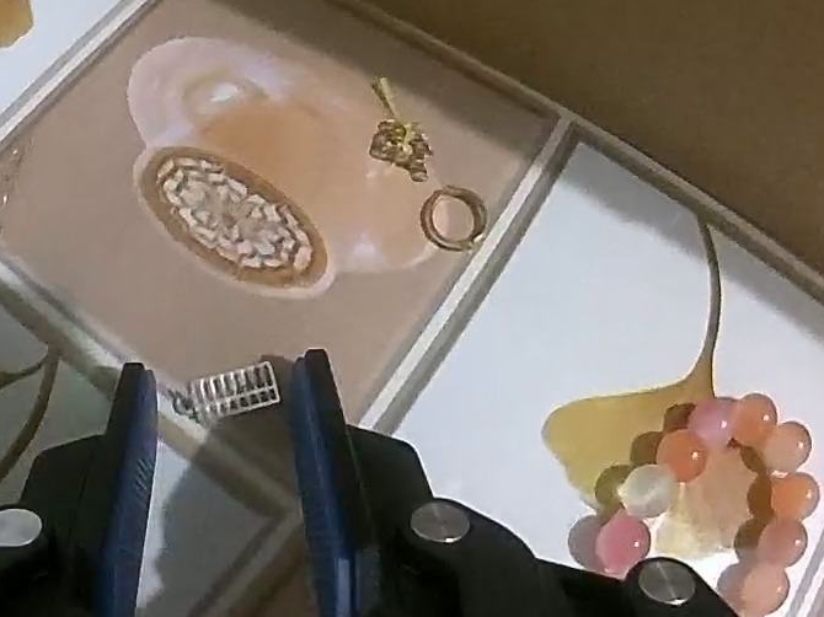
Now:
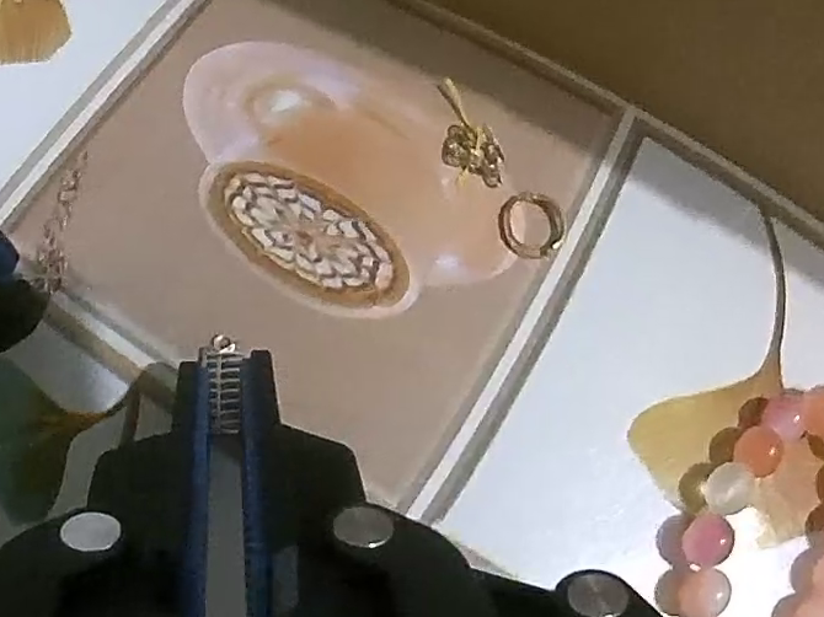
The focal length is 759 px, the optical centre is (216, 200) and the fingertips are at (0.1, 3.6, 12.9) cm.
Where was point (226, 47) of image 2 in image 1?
[174, 41]
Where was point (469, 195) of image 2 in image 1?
[393, 187]
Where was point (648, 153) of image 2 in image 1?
[582, 156]
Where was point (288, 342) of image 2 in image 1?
[204, 315]
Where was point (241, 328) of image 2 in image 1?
[160, 301]
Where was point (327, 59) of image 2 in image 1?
[268, 56]
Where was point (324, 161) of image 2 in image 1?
[254, 149]
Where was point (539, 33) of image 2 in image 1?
[475, 37]
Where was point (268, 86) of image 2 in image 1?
[209, 78]
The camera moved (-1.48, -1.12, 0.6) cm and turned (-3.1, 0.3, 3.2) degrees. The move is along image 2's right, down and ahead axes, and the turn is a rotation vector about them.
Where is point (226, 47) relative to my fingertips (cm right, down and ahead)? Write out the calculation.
Match in image 1: (174, 41)
Lens distortion: small
With the camera's turn undone = (174, 41) rotated by (3.1, -0.3, -3.2) degrees = (159, 0)
Shift in x = 159 − 226 = -67 px
Pixels from centre = 159 − 216 = -57 px
Depth = (focal length × move right − pixels from centre × move ahead) / shift = (759 × (-1.48) − (-57) × 0.6) / (-67) = (-1123.32 − (-34.2)) / (-67) = -1089.12 / (-67) = 16.3 cm
Right of the camera = (x − centre x) × depth / focal length = (226 − 216) × 16.3 / 759 = 0.2 cm
Down from the camera = (y − centre y) × depth / focal length = (47 − 200) × 16.3 / 759 = -3.3 cm
From the fingertips = (right, down, depth) − fingertips = (0.2, -3.3, 16.3) − (0.1, 3.6, 12.9) = (0.1, -6.9, 3.4) cm
Would closing now pinch that exact spot? no
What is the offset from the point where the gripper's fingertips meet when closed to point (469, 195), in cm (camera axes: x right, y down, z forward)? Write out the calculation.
Match in image 1: (393, 187)
Lens distortion: small
With the camera's turn undone = (393, 187) rotated by (3.1, -0.3, -3.2) degrees = (387, 136)
Shift in x = 387 − 469 = -82 px
Pixels from centre = 387 − 216 = 171 px
Depth = (focal length × move right − pixels from centre × move ahead) / shift = (759 × (-1.48) − 171 × 0.6) / (-82) = (-1123.32 − 102.6) / (-82) = -1225.92 / (-82) = 15.0 cm
Right of the camera ≈ 5.2 cm
Down from the camera ≈ -0.1 cm
From the fingertips = (right, down, depth) − fingertips = (5.2, -0.1, 15.0) − (0.1, 3.6, 12.9) = (5.1, -3.7, 2.1) cm
Would closing now pinch that exact spot? no
